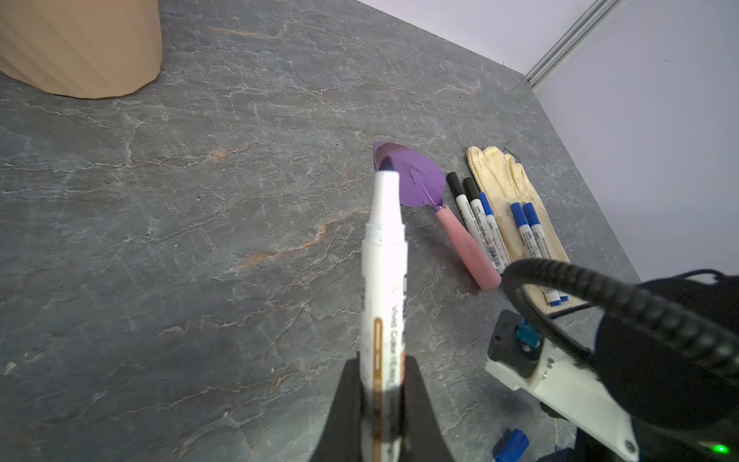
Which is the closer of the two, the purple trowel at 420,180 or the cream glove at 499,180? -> the purple trowel
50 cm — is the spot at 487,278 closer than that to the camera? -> yes
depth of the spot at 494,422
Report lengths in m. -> 0.240 m
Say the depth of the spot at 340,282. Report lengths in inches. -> 9.2 in
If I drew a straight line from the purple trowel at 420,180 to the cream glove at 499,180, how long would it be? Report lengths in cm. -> 17.3 cm
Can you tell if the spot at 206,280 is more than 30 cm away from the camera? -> no
